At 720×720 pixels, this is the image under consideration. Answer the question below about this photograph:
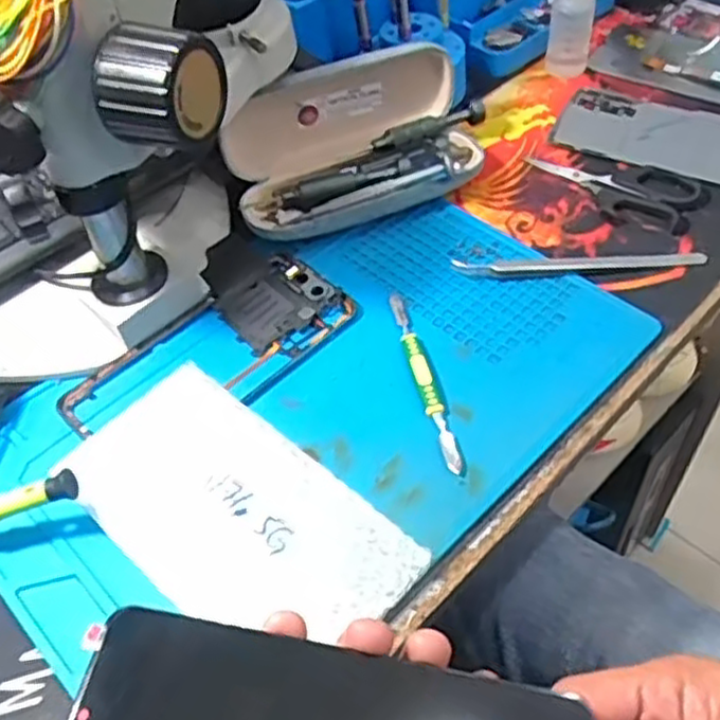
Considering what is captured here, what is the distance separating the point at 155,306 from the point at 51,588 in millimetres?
166

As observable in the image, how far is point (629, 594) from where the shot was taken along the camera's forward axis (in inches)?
19.30

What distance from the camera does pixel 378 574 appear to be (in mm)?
346

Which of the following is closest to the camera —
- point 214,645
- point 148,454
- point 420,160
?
point 214,645

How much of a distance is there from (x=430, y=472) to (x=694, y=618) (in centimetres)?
22.7

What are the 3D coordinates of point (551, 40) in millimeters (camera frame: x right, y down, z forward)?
(141, -235, 566)

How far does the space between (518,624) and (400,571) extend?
197 millimetres

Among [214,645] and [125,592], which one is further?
[125,592]

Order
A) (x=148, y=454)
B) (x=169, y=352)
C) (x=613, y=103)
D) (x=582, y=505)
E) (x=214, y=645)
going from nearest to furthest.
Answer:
(x=214, y=645) < (x=148, y=454) < (x=169, y=352) < (x=613, y=103) < (x=582, y=505)

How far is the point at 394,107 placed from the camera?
1.701ft

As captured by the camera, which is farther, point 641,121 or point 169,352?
point 641,121

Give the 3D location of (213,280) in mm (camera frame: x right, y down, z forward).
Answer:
(-88, -48, 462)

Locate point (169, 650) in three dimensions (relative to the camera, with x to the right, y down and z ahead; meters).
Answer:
(-0.061, 0.094, 0.248)

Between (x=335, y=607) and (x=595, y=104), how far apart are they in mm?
407

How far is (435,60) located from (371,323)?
0.184 metres

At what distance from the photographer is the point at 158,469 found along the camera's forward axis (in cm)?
38.5

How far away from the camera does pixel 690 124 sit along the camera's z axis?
1.768ft

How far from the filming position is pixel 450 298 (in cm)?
45.0

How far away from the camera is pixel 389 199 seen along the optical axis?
1.573ft

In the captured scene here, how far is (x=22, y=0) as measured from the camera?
308 millimetres

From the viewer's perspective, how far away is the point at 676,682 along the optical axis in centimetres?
26.5

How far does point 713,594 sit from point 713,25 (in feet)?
2.517

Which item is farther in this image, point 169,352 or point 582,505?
point 582,505
